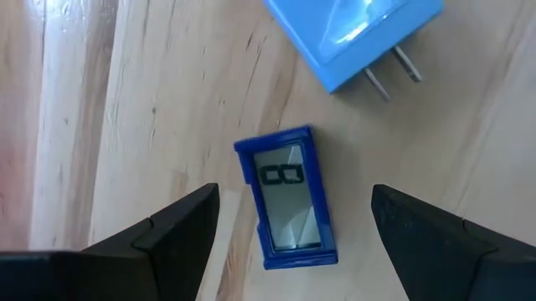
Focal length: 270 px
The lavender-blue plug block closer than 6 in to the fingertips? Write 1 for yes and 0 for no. 1
